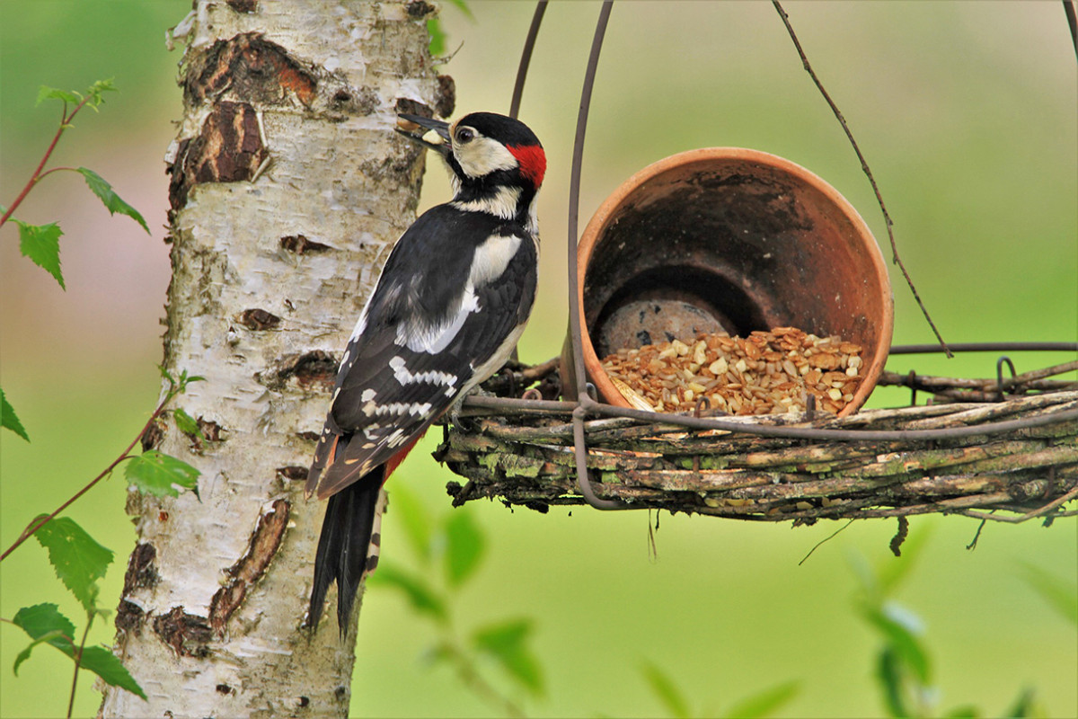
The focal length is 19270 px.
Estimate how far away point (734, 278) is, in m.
8.029
